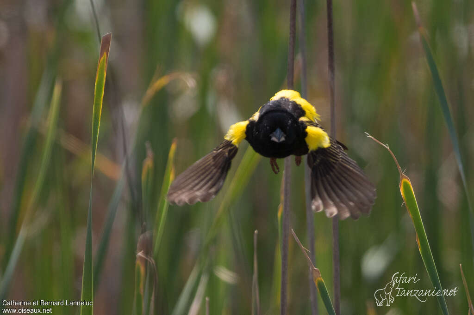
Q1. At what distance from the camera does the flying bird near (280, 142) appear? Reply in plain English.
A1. That's 19.4 inches.

